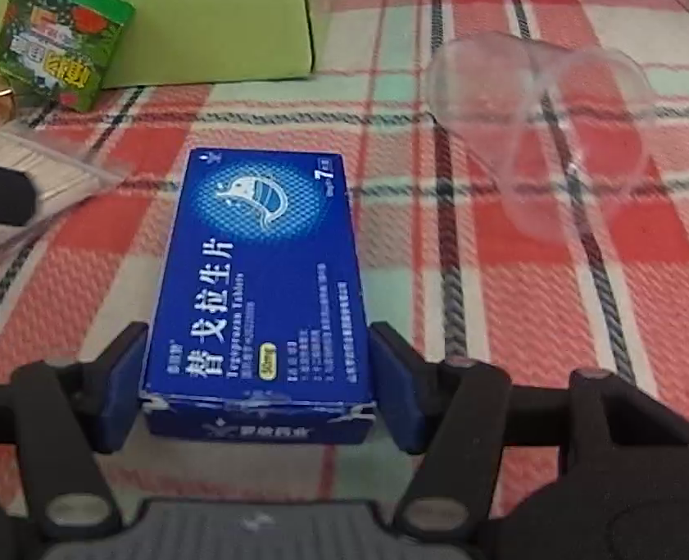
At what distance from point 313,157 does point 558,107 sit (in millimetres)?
135

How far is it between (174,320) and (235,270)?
2.1cm

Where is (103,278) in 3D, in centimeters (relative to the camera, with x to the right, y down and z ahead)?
(-8.2, 0.1, 19.7)

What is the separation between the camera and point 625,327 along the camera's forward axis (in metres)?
0.173

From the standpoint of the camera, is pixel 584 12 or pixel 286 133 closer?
pixel 286 133

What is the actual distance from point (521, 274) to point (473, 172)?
5.6cm

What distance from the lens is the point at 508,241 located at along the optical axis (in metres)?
0.202

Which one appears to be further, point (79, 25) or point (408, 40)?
point (408, 40)

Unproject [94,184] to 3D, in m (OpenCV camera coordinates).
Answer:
(-0.103, -0.038, 0.235)

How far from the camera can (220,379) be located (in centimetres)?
12.3

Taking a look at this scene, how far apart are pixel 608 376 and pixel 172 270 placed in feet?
0.329

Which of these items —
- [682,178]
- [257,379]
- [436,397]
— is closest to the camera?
[436,397]

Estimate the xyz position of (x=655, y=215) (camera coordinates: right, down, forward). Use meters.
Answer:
(0.117, -0.020, 0.206)

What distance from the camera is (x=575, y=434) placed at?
80 millimetres

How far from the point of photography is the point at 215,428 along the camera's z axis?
12.4 cm

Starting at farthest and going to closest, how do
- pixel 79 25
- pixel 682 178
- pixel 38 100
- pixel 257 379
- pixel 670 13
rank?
pixel 670 13 → pixel 38 100 → pixel 79 25 → pixel 682 178 → pixel 257 379

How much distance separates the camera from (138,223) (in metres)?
0.218

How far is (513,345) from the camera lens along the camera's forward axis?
0.565 feet

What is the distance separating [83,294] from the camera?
0.192 m

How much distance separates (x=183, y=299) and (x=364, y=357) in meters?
0.043

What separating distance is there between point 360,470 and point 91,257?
0.410ft

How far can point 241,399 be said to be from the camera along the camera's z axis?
12.0 cm

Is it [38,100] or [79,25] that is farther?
[38,100]
